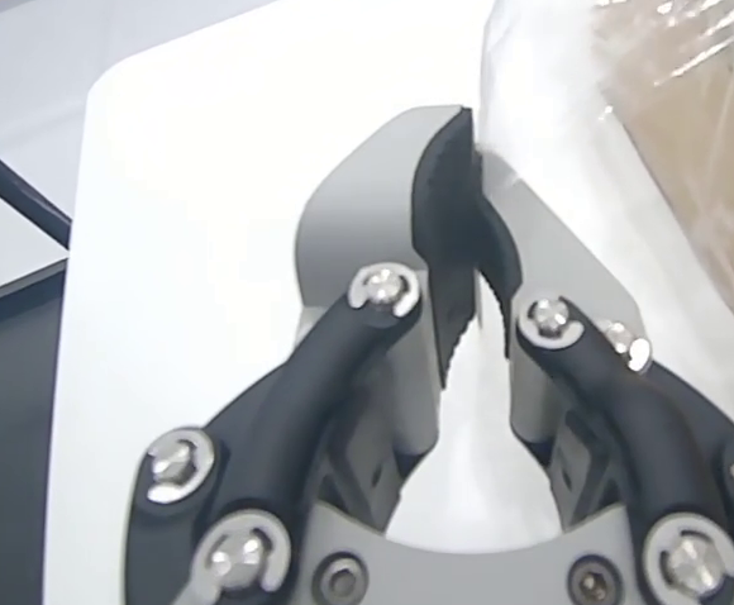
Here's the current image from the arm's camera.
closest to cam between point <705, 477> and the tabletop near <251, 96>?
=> point <705, 477>
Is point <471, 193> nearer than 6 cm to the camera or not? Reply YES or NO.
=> NO
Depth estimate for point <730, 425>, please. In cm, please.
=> 7.9 cm
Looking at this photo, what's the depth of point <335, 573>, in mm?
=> 70 mm
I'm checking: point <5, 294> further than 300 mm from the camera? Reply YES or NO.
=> YES
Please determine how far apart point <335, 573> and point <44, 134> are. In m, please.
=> 1.742 m
